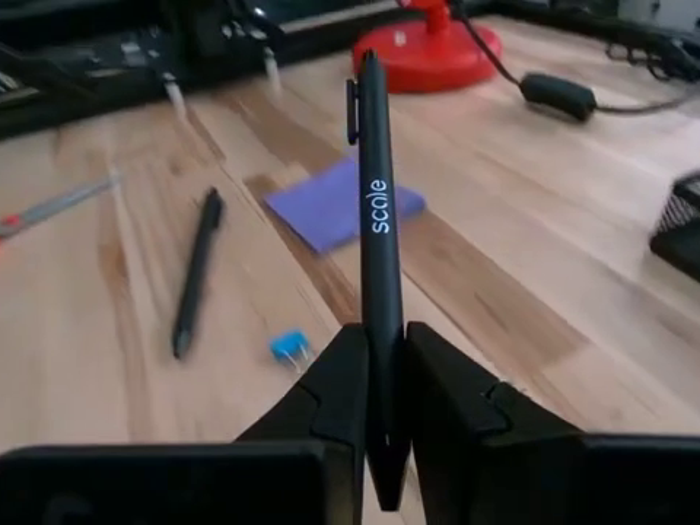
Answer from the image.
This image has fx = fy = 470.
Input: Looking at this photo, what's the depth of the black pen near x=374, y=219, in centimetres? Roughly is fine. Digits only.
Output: 12
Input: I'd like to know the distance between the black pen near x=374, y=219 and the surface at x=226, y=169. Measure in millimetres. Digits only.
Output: 262
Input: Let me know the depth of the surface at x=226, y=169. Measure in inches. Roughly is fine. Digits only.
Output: 14
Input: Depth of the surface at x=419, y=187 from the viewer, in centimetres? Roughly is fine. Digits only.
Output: 31
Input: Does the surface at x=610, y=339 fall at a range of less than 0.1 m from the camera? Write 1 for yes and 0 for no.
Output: 0
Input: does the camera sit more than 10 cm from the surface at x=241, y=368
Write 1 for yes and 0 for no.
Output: 1
